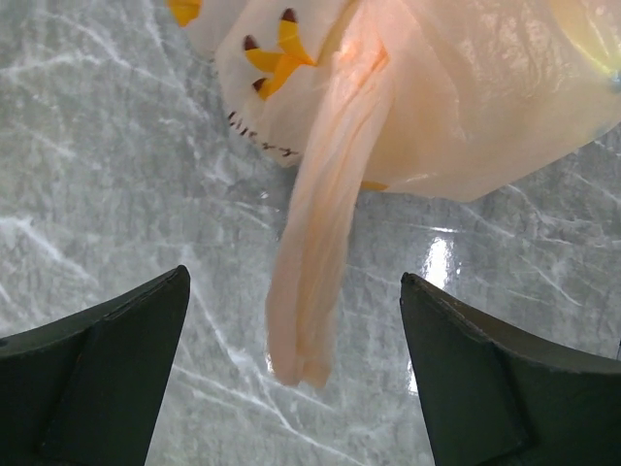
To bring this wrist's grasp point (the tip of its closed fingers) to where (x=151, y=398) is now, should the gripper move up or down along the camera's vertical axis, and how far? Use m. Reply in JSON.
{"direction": "down", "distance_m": 0.033}

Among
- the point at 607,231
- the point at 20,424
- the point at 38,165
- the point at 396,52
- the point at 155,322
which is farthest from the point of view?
the point at 38,165

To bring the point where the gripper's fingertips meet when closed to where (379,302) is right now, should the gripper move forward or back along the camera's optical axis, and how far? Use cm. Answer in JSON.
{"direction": "forward", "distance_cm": 11.9}

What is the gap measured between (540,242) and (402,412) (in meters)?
0.154

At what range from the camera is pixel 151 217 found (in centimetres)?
27.8

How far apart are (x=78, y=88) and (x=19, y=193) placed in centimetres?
9.2

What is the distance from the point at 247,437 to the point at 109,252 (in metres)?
0.175

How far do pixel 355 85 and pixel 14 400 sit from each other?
5.26 inches

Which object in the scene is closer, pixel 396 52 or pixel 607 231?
pixel 396 52

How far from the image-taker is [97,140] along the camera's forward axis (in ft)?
0.908

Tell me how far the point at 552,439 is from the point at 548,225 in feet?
0.758

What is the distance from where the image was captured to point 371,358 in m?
0.273

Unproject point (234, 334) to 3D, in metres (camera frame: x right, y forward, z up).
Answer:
(-0.055, 0.281, -0.073)

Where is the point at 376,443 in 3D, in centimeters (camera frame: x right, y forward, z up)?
(5.0, 27.8, -15.3)

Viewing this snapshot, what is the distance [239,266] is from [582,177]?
241mm

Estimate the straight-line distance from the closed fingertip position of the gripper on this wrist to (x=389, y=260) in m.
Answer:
0.131

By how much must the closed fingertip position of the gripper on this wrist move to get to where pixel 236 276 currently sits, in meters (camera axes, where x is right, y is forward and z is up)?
(-0.047, 0.127, -0.012)

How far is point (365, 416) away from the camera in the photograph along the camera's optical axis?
27.7 centimetres

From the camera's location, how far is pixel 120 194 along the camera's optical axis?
0.915 feet

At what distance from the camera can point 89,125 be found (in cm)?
27.6

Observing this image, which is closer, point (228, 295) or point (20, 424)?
point (20, 424)

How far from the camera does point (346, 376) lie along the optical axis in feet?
0.904

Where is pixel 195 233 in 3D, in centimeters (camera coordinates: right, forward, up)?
(-8.3, 27.6, 0.1)

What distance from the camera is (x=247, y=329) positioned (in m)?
0.279

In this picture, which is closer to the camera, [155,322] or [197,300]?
[155,322]

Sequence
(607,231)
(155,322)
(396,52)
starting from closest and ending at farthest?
(155,322) < (396,52) < (607,231)

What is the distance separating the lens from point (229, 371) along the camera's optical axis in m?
0.284
